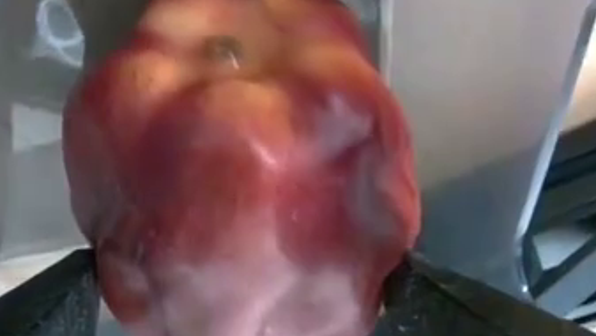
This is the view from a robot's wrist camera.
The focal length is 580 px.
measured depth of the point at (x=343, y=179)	9 centimeters
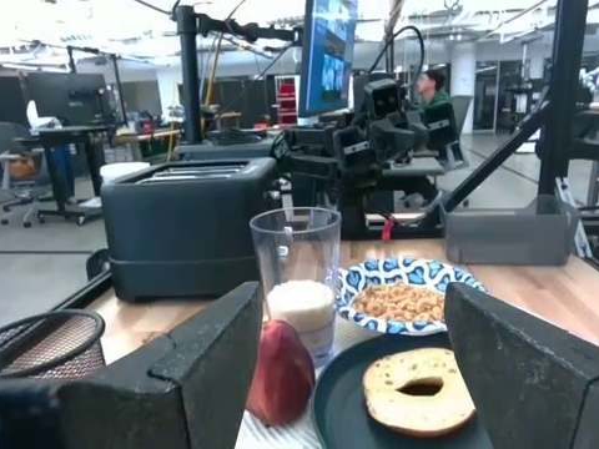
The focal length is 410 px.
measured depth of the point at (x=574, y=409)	6 centimeters
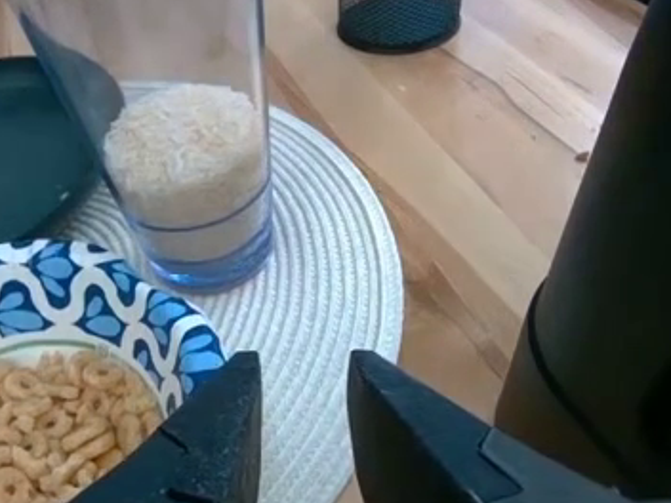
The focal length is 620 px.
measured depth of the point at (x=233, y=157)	23 centimeters
